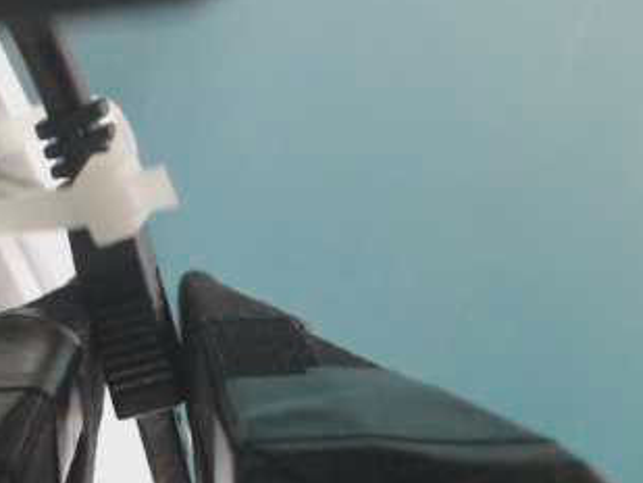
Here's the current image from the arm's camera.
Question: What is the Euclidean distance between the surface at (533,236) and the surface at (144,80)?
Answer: 9.7 cm

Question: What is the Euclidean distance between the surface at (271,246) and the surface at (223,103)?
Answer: 2.7 cm

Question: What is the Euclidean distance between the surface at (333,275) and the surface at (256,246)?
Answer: 1.8 cm

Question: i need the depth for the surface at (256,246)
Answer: 23.1 cm

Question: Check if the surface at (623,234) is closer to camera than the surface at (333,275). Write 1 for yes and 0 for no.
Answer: 0

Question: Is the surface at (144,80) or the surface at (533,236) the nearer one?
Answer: the surface at (144,80)

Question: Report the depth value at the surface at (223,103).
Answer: 22.7 cm

